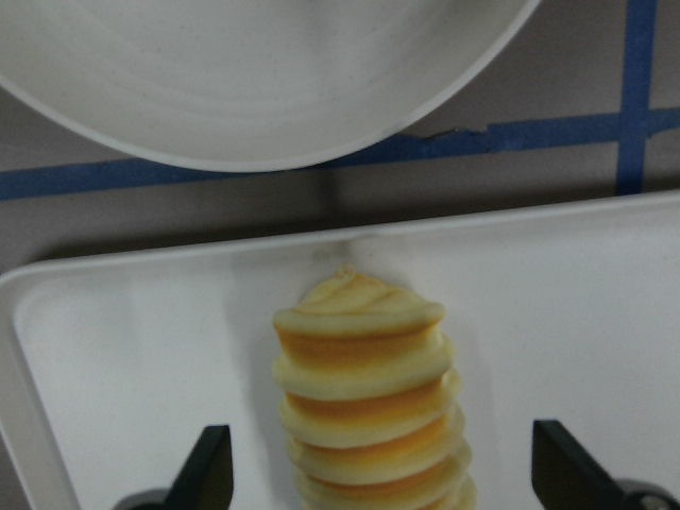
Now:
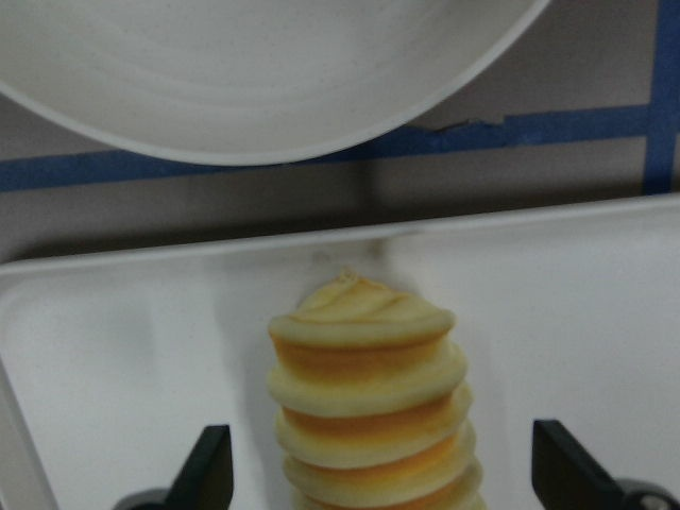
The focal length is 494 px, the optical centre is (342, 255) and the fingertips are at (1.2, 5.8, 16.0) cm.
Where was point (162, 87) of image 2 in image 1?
[176, 101]
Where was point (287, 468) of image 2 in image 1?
[290, 449]
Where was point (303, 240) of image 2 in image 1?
[304, 240]
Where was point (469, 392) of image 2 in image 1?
[457, 378]
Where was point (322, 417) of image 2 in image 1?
[323, 400]
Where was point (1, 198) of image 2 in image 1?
[25, 203]
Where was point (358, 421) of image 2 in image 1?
[356, 403]
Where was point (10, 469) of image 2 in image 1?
[31, 456]
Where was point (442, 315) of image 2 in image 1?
[432, 307]
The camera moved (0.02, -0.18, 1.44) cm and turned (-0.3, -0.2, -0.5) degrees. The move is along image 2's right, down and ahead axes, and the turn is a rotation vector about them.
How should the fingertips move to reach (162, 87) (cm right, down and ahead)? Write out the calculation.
Match in image 1: (176, 101)
Lens distortion: small, but the shift is too small to rely on once the turn is undone
Depth ~ 14.1 cm
Right of the camera = (x - centre x) * depth / focal length = (162 - 342) * 14.1 / 494 = -5.1 cm
Down from the camera = (y - centre y) * depth / focal length = (87 - 255) * 14.1 / 494 = -4.8 cm
Offset = (right, down, depth) - fingertips = (-5.1, -4.8, 14.1) - (1.2, 5.8, 16.0) = (-6.3, -10.6, -1.9) cm
Would the fingertips close on that exact spot? no
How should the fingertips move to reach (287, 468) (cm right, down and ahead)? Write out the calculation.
Match in image 1: (290, 449)
Lens distortion: small
Without the rotation = (290, 449) rotated by (0.3, 0.2, 0.5) degrees = (290, 445)
Disparity in y = 445 - 468 = -23 px
Pixels from centre = 445 - 255 = 190 px
Depth = (focal length * move down - pixels from centre * move ahead) / disparity = (494 * (-0.18) - 190 * 1.44) / (-23) = (-88.92 - 273.6) / (-23) = -362.52 / (-23) = 15.8 cm
Right of the camera = (x - centre x) * depth / focal length = (287 - 342) * 15.8 / 494 = -1.8 cm
Down from the camera = (y - centre y) * depth / focal length = (468 - 255) * 15.8 / 494 = 6.8 cm
Offset = (right, down, depth) - fingertips = (-1.8, 6.8, 15.8) - (1.2, 5.8, 16.0) = (-3.0, 1.0, -0.2) cm
Would the fingertips close on that exact spot? maybe
